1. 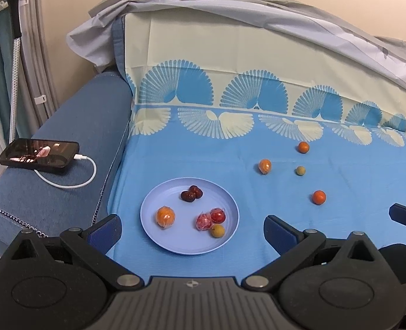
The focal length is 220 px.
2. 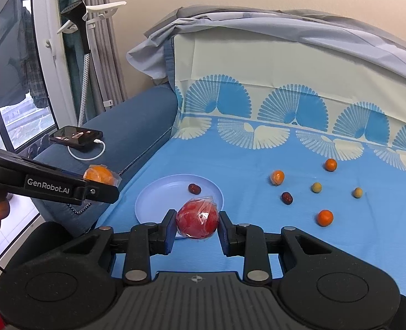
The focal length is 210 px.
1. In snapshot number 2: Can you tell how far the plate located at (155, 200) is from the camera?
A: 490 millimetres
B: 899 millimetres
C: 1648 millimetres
A
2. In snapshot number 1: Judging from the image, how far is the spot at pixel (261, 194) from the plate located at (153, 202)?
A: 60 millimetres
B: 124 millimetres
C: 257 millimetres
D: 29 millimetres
C
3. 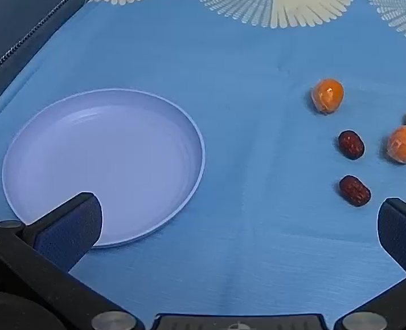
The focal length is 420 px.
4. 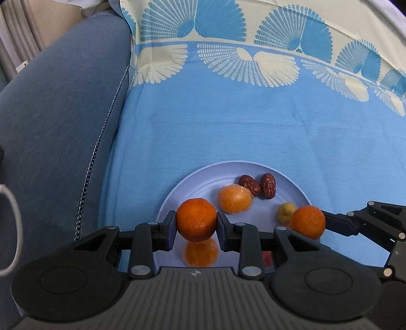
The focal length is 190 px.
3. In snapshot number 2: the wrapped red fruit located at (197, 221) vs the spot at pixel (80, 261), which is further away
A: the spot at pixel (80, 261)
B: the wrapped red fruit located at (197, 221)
B
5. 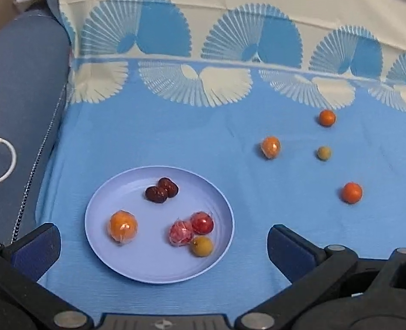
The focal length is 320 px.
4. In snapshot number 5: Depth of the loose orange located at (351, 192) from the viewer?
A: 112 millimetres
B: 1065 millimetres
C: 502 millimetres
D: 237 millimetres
C
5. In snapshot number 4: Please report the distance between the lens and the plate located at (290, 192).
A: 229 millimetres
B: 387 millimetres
A
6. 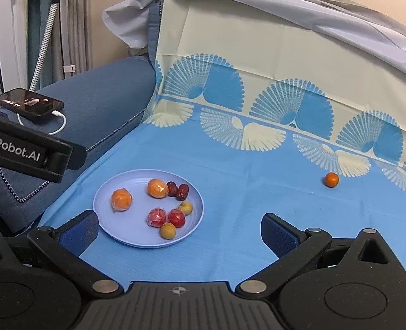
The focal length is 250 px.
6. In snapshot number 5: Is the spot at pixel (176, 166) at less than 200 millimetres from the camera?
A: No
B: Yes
A
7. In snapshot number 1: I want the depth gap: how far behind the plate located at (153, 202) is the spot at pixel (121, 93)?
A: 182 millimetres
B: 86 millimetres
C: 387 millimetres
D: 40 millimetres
A
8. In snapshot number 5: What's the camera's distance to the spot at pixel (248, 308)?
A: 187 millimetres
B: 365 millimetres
B
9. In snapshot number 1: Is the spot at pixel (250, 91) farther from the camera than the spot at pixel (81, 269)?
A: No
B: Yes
B
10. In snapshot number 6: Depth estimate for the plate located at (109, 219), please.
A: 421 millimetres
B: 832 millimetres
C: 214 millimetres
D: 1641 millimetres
A
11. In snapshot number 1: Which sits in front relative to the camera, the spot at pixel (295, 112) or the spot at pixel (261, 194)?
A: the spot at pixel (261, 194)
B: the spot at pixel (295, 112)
A
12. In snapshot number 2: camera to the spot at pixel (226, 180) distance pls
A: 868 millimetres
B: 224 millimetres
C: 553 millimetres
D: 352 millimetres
C
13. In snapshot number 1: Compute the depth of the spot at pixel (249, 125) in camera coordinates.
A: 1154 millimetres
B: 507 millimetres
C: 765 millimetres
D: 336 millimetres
C
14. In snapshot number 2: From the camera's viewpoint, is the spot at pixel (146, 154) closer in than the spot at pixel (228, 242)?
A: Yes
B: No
B
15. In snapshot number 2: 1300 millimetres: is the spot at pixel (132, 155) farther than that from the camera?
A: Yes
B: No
B
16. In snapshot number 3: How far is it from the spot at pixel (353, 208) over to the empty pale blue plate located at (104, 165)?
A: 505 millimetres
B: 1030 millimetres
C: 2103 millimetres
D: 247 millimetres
D
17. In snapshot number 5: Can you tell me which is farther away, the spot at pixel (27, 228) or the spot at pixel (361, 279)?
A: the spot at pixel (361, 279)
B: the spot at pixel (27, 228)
B
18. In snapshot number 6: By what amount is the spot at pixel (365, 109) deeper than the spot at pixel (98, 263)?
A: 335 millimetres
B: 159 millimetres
A
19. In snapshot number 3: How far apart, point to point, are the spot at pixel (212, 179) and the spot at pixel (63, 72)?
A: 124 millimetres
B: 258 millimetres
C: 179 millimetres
B
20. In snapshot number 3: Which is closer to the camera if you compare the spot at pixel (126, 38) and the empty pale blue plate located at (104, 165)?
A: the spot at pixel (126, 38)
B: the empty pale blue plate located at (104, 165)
B
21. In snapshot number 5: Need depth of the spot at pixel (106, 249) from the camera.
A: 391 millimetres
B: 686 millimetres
A
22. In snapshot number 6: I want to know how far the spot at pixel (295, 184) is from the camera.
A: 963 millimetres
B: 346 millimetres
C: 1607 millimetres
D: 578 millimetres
D
